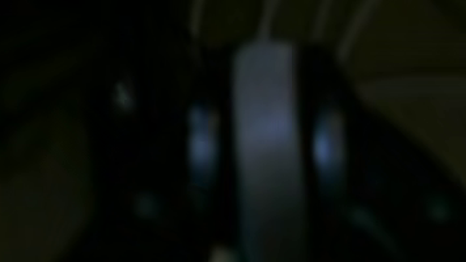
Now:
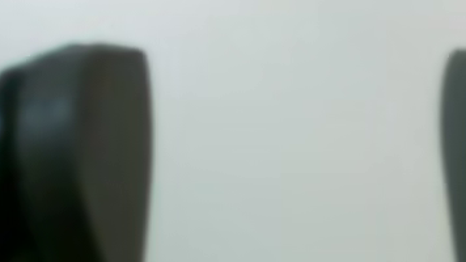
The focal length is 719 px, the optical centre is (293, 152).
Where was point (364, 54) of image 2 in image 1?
out of view
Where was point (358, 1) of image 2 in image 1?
out of view
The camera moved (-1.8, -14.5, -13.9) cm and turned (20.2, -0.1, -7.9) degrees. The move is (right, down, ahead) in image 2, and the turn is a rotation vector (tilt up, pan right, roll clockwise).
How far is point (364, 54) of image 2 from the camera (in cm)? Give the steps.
Match in image 1: out of view, so can't triangulate
Depth by eye: about 22.5 cm
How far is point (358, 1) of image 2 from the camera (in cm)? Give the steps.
Match in image 1: out of view, so can't triangulate
Depth by eye: about 22.6 cm
